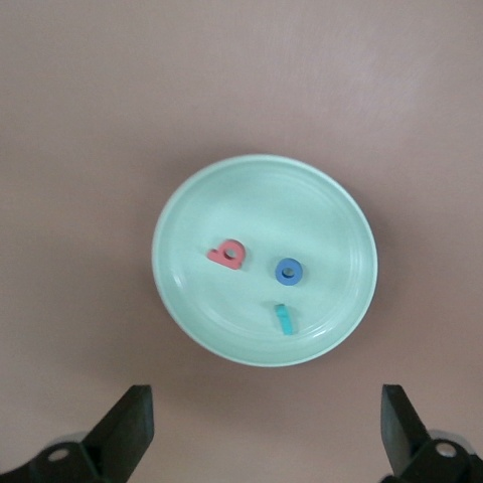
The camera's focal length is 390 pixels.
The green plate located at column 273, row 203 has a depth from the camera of 347 millimeters.
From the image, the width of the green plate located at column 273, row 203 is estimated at 198 millimeters.
